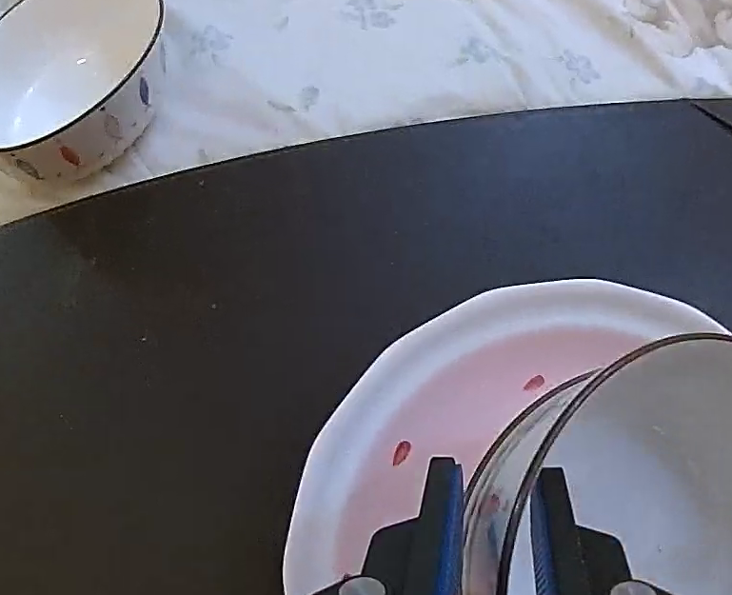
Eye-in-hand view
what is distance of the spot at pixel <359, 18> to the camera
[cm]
About 29.9cm
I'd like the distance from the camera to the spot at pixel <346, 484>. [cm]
About 17.5cm
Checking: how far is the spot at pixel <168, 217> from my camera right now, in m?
About 0.253m
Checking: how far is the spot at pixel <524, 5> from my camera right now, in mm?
About 306mm
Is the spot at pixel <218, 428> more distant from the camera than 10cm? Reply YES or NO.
YES
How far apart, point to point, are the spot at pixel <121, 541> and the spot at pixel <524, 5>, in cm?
About 34.0cm
